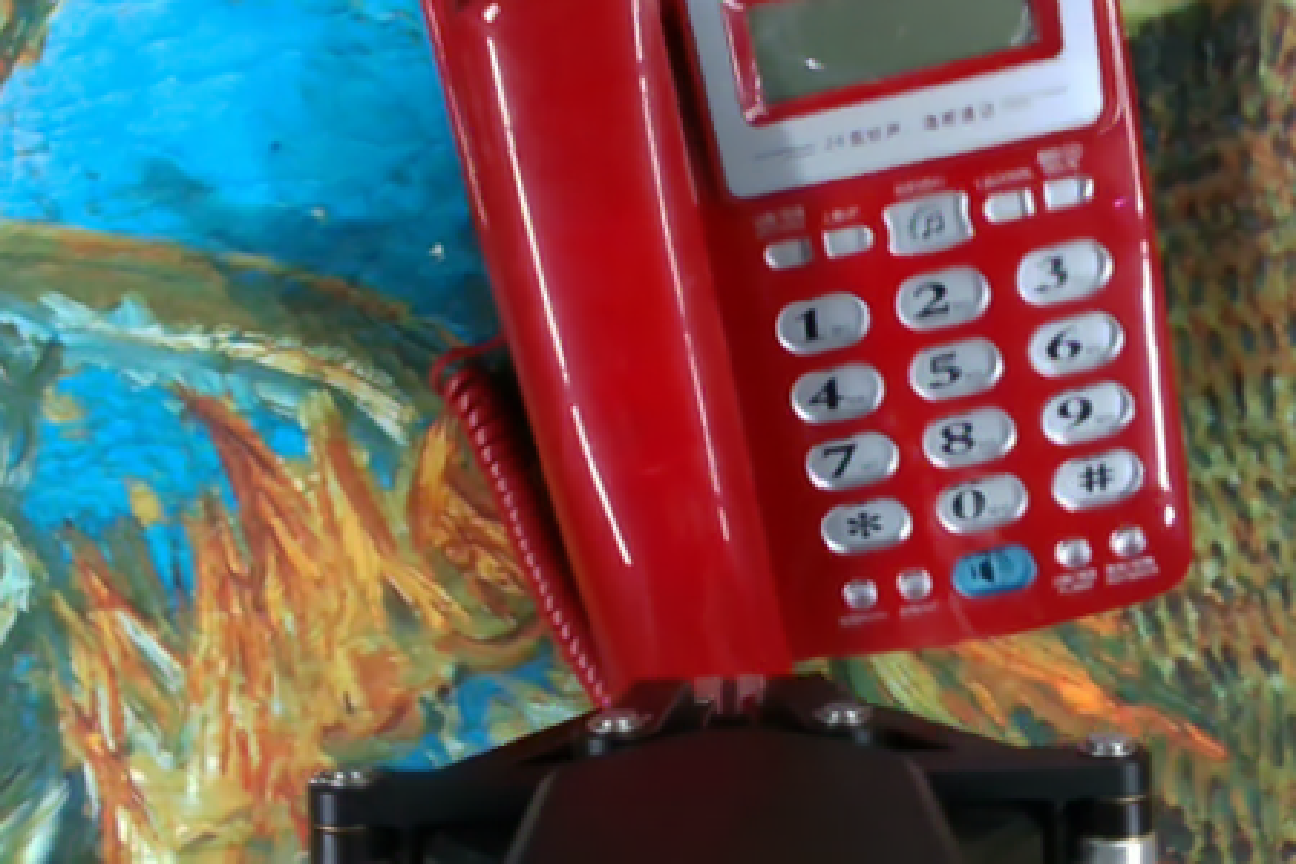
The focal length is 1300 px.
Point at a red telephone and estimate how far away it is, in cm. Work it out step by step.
Location: (781, 44)
Edges: (496, 300), (1148, 202)
Size in the image = √((1148 - 496)² + (300 - 202)²) = 659 px
Actual size ≈ 16.1 cm
Depth = focal length × actual size / size in the image = 1300 × 16.1 / 659 = 31.8 cm
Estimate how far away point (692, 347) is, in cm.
30.6
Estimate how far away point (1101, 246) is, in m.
0.32
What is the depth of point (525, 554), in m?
0.36
